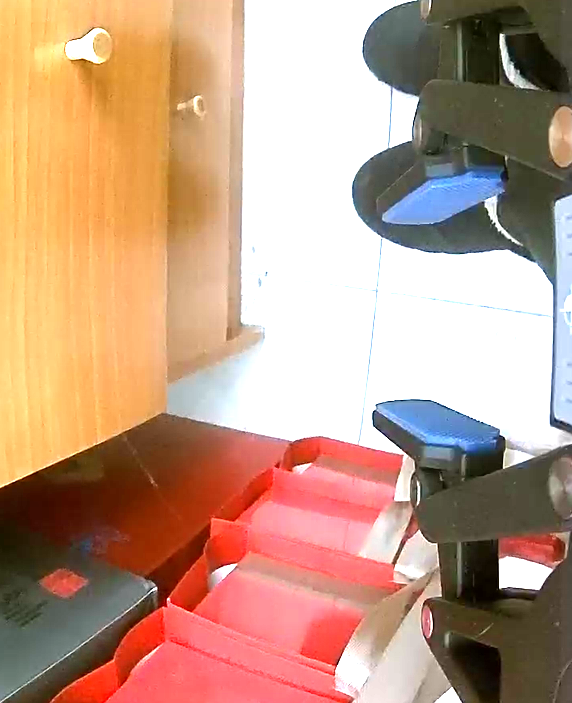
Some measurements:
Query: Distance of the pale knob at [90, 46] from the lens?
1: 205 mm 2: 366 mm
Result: 1
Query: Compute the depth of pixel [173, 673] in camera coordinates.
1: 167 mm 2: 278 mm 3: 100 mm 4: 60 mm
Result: 2
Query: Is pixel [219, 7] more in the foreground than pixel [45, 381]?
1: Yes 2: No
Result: 2
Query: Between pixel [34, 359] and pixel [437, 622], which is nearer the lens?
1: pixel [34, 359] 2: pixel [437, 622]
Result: 2
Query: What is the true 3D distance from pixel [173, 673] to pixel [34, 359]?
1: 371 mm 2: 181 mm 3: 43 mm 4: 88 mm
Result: 2
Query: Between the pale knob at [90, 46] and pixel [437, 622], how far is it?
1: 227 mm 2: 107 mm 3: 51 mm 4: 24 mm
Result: 1
